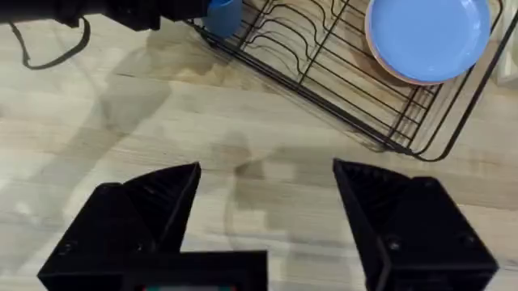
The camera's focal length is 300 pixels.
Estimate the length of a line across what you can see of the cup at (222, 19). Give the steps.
True span ~ 5.5 cm
Edges: (202, 19), (241, 19)
Apparent span = 241 - 202 = 39 px
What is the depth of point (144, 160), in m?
0.457
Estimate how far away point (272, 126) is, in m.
0.468
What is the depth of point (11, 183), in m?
0.448
